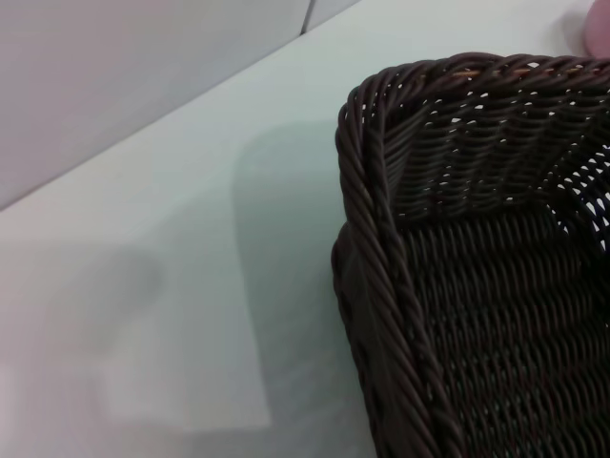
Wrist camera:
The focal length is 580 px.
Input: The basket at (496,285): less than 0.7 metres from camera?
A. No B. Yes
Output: B. Yes
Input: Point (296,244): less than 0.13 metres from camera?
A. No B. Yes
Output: A. No
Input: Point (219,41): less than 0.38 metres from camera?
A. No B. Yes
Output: B. Yes
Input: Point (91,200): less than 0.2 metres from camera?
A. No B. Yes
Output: A. No
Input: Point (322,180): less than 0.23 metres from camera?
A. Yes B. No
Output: B. No
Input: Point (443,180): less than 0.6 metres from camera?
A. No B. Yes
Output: B. Yes
